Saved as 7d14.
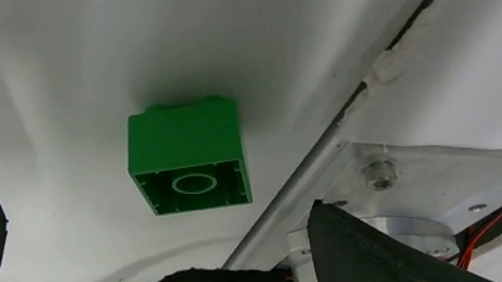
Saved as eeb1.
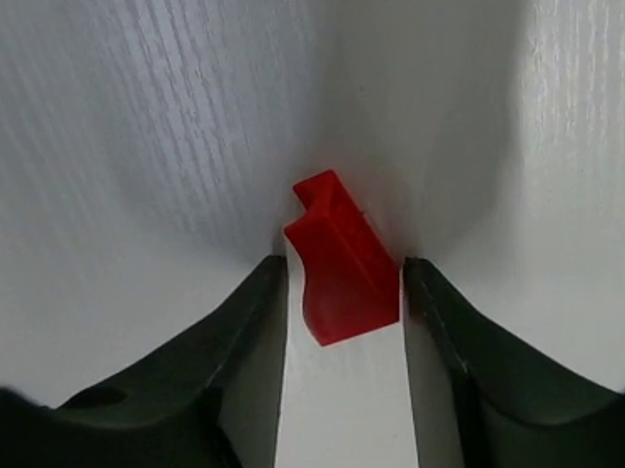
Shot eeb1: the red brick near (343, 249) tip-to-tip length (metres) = 0.036
